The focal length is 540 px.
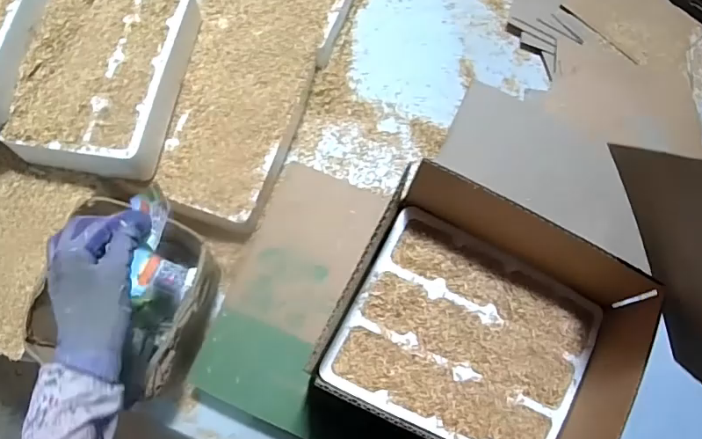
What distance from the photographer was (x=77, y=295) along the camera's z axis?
36.0cm

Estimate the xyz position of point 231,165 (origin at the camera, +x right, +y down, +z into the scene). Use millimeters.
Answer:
(-134, -61, 598)

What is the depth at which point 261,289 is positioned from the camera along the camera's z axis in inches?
22.27

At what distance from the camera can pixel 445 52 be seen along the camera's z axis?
74.3 centimetres

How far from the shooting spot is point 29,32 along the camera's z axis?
1.710 ft

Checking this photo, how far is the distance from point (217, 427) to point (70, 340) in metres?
0.283

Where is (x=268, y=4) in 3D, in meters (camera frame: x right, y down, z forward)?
(-0.102, -0.282, 0.666)

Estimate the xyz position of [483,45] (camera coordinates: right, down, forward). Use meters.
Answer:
(0.201, -0.252, 0.750)

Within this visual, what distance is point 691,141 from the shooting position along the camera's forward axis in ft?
2.328

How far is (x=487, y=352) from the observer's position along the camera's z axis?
0.488 metres

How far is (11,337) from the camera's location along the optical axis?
1.686 feet

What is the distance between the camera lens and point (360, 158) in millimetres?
693

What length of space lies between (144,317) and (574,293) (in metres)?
0.457

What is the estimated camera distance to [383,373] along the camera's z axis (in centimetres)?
47.7
